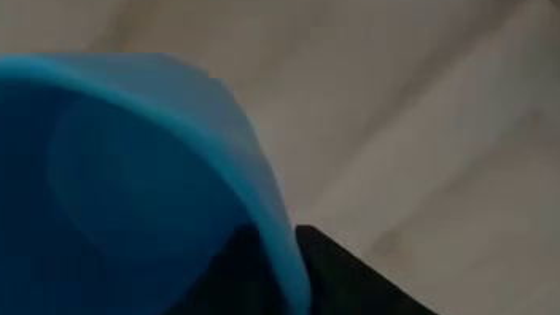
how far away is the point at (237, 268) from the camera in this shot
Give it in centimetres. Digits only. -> 8.3
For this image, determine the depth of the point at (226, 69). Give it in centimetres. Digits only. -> 27.1
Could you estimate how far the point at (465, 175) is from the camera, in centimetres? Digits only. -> 29.4
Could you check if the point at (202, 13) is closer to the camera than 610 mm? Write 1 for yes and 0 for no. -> 1
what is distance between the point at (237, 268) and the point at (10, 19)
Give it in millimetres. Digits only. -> 238
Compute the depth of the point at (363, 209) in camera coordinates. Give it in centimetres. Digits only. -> 29.8
